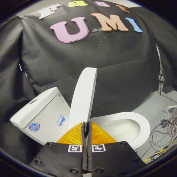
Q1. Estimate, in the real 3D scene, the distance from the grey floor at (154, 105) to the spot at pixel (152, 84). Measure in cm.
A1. roughly 31.2 centimeters

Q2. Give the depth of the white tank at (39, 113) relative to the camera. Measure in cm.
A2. Approximately 26.7 centimeters.

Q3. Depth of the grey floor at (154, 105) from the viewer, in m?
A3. Somewhere near 0.729 meters.

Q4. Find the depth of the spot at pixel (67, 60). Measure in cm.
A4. Around 58.8 centimeters.

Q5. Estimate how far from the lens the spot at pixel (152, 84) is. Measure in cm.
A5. 80.0 centimeters or so.

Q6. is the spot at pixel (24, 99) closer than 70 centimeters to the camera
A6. yep

